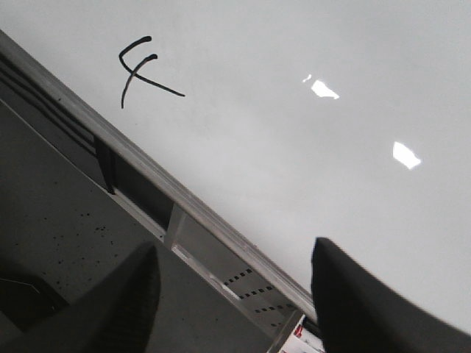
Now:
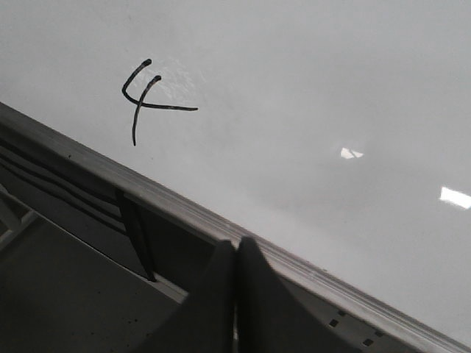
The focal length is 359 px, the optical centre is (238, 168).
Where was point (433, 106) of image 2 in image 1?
[365, 156]
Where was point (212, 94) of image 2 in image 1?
[199, 87]
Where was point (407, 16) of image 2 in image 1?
[369, 81]
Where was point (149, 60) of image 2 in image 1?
[149, 37]
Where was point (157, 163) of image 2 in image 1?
[139, 129]
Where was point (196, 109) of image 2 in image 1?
[184, 95]
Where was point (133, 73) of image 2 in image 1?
[132, 44]
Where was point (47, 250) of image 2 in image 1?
[6, 131]
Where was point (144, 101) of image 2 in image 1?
[138, 72]
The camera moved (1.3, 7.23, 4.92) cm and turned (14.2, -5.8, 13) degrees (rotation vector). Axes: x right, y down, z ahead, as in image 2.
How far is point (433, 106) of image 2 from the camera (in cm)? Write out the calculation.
Same point in image 1: (365, 156)
Lens distortion: small
With the camera's turn undone = (365, 156) rotated by (-14.2, 5.8, -13) degrees = (413, 212)
Parallax in y = 212 - 106 = 106 px
Pixels from centre = 212 - 168 = 44 px
Depth = (focal length * move down - pixels from centre * move ahead) / parallax = (359 * 7.23 - 44 * 4.92) / 106 = (2595.57 - 216.48) / 106 = 2379.09 / 106 = 22.4 cm
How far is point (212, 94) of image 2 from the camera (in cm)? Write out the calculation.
Same point in image 1: (199, 87)
Lens distortion: small
With the camera's turn undone = (199, 87) rotated by (-14.2, 5.8, -13) degrees = (229, 183)
Parallax in y = 183 - 94 = 89 px
Pixels from centre = 183 - 168 = 15 px
Depth = (focal length * move down - pixels from centre * move ahead) / parallax = (359 * 7.23 - 15 * 4.92) / 89 = (2595.57 - 73.8) / 89 = 2521.77 / 89 = 28.3 cm
